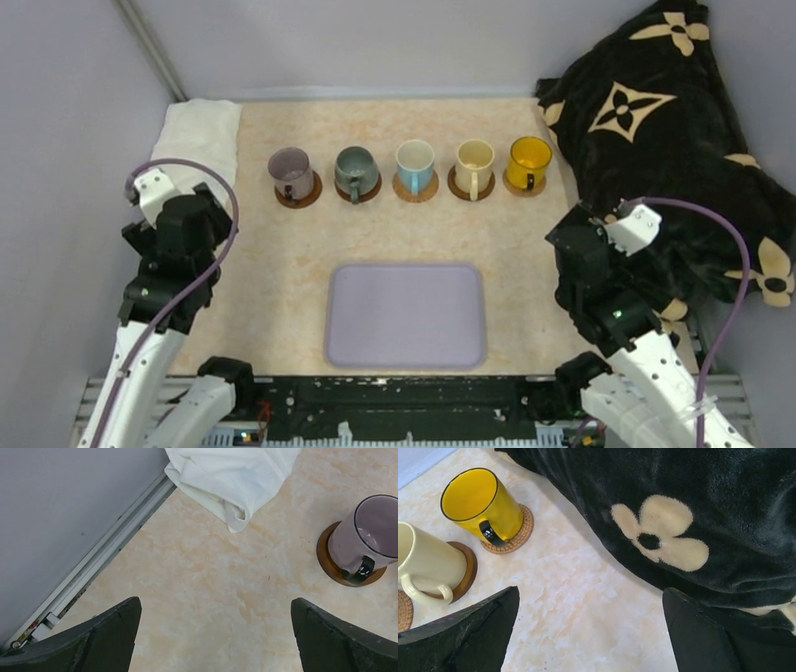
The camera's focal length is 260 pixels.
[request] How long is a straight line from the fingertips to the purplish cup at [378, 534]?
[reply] 13.8 inches.
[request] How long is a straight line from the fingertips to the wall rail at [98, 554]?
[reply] 12.8 inches.
